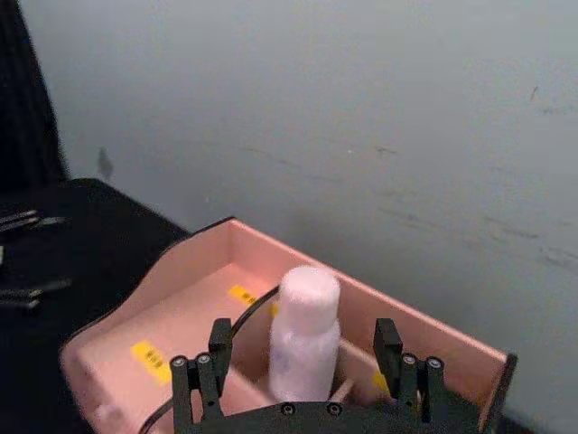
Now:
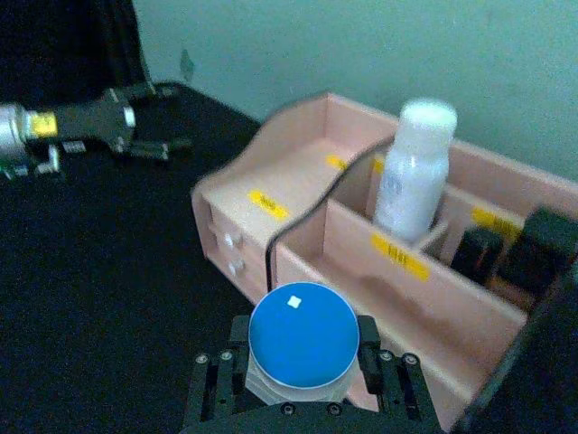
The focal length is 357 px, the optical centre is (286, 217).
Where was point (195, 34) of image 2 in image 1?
[112, 137]
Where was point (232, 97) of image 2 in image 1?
[151, 199]
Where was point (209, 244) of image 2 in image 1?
[90, 403]
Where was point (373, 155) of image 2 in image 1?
[271, 300]
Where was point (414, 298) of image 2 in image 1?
out of view
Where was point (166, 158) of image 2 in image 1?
[35, 307]
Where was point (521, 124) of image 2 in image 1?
[423, 251]
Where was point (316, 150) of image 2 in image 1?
[221, 278]
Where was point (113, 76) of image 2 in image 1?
[24, 172]
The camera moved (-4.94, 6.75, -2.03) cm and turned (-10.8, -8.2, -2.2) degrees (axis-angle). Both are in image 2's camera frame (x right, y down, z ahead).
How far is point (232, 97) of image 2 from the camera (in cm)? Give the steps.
In image 1: (151, 199)
Lens distortion: small
Without the rotation = (151, 199) rotated by (10.8, 8.2, 2.2) degrees = (206, 128)
Disparity in y = 128 - 97 = 31 px
Pixels from centre = 128 - 217 = -89 px
Depth = (focal length × move down - pixels from centre × move ahead) / disparity = (357 × 6.75 - (-89) × (-2.03)) / 31 = (2409.75 - 180.67) / 31 = 2229.08 / 31 = 71.9 cm
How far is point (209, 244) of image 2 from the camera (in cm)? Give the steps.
In image 1: (90, 403)
Lens distortion: small
Without the rotation = (90, 403) rotated by (10.8, 8.2, 2.2) degrees = (158, 310)
Disparity in y = 310 - 244 = 66 px
Pixels from centre = 310 - 217 = 93 px
Depth = (focal length × move down - pixels from centre × move ahead) / disparity = (357 × 6.75 - 93 × (-2.03)) / 66 = (2409.75 - (-188.79)) / 66 = 2598.54 / 66 = 39.4 cm
